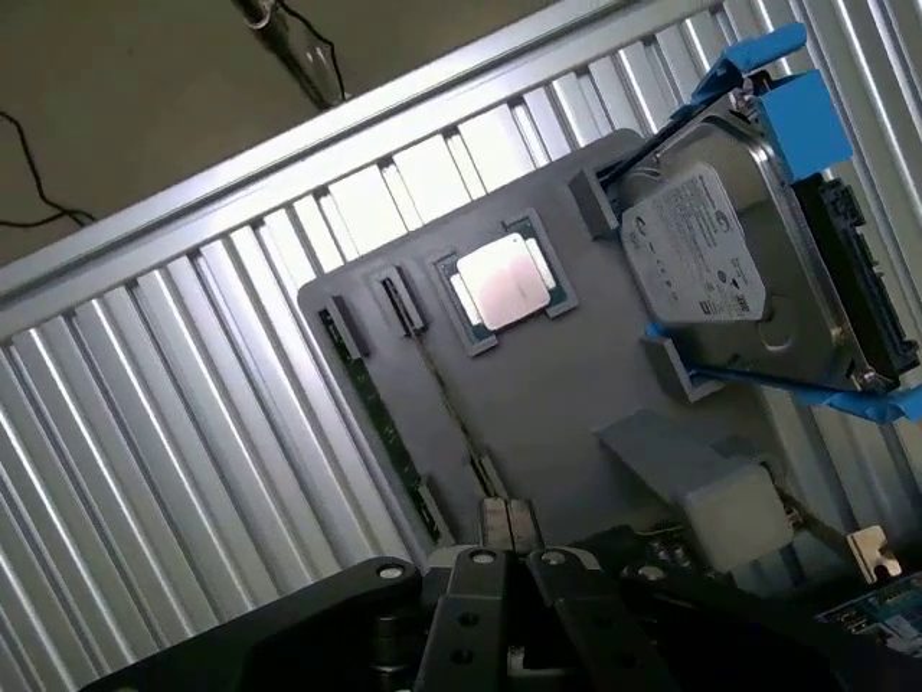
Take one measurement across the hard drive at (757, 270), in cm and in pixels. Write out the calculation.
True size ≈ 9.7 cm
Edge pixels: (695, 119), (804, 382)
Size in the image = √((804 - 695)² + (382 - 119)²) = 285 px
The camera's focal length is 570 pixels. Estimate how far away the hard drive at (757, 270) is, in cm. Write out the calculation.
Distance = focal length × true size / size in the image = 570 × 9.7 / 285 = 19.4 cm
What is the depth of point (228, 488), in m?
0.329
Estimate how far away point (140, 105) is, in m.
1.150
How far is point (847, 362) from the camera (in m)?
0.171
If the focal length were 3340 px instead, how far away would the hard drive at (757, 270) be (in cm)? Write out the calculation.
Distance = focal length × true size / size in the image = 3340 × 9.7 / 285 = 113.7 cm
